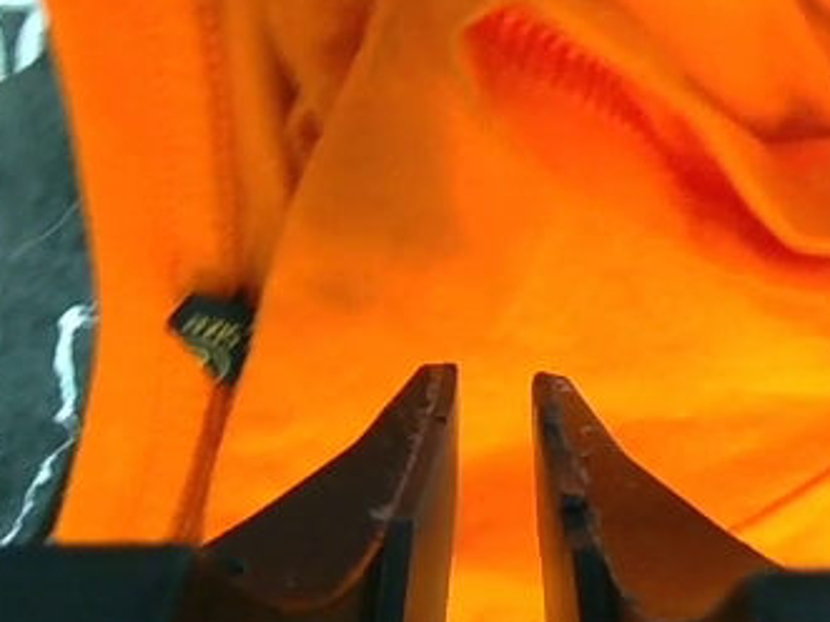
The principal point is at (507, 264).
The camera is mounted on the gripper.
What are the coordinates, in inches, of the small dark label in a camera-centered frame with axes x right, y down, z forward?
(-1.8, 0.4, 6.1)

